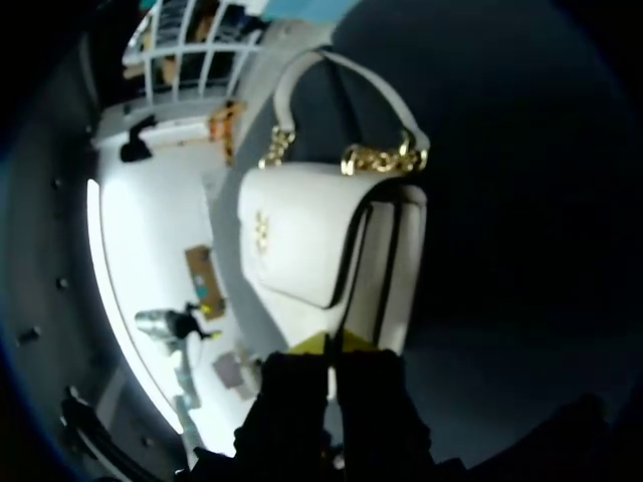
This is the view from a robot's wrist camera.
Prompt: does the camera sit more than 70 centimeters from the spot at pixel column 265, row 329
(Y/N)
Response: N

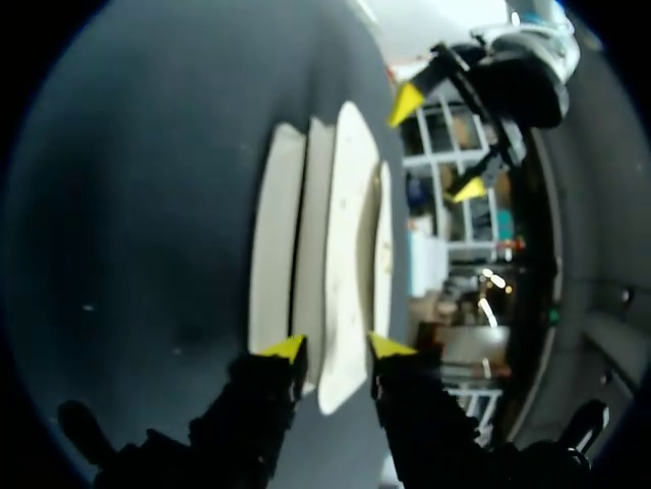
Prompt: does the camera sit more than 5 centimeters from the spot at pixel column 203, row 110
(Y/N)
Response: Y

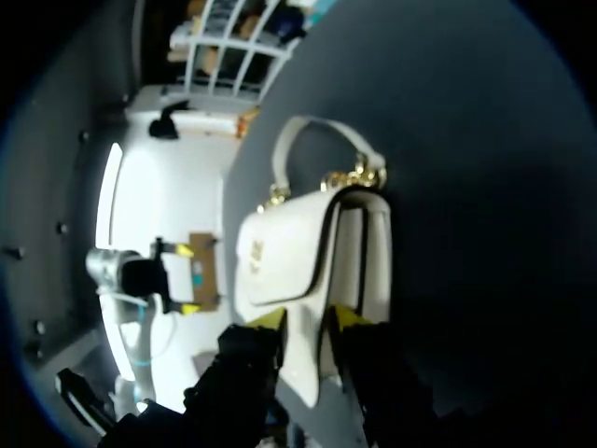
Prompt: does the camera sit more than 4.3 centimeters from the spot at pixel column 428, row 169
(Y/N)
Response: Y

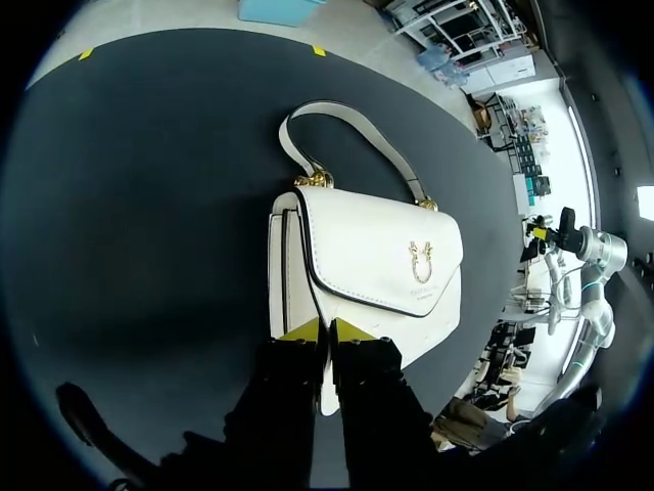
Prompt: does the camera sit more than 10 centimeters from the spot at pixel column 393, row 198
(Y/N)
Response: Y

